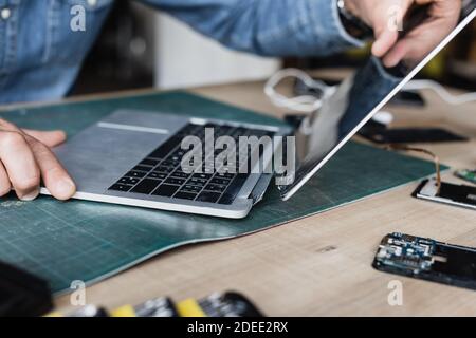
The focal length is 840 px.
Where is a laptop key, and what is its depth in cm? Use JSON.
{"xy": [166, 148], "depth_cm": 98.5}
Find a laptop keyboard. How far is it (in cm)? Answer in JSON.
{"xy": [183, 183], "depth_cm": 87.3}
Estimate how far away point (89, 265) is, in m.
0.74
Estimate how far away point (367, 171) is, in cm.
99.4
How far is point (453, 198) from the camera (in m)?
0.91
